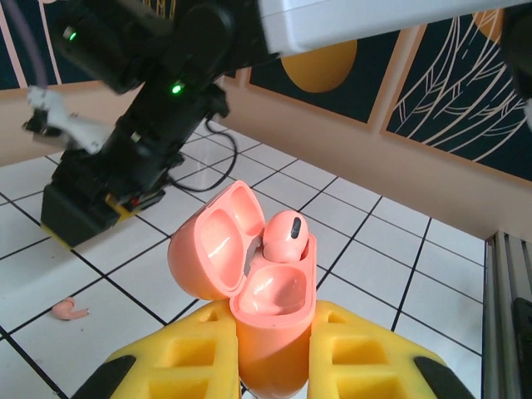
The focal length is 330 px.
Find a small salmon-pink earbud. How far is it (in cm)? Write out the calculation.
Pixel: (61, 311)
Endpoints: (70, 298), (70, 319)
Span in pixels = 319 - 298 = 21 px
Physical span ≈ 2.1 cm
Distance = focal length · physical span / span in pixels = 330 · 2.1 / 21 = 33.0 cm
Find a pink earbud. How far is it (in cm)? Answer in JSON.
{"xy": [285, 237], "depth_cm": 10.5}
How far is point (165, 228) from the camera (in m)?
0.464
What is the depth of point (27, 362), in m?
0.281
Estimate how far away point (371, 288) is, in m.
0.439
